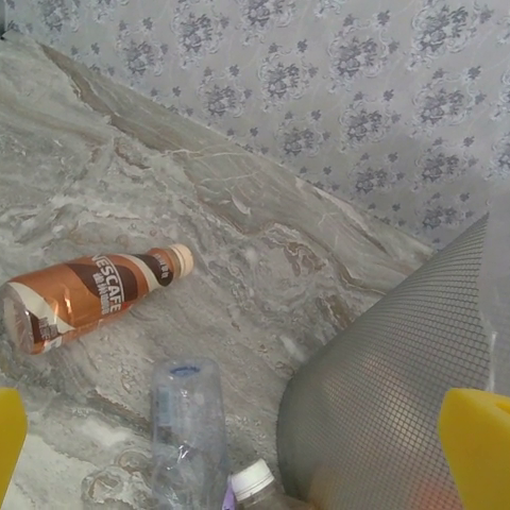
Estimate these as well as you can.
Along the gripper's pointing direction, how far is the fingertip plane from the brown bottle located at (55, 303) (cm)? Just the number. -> 17.8
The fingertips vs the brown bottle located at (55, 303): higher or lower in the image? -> lower
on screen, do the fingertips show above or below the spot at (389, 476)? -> above
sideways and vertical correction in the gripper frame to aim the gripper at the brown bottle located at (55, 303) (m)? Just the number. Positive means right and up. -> [-0.122, -0.084]
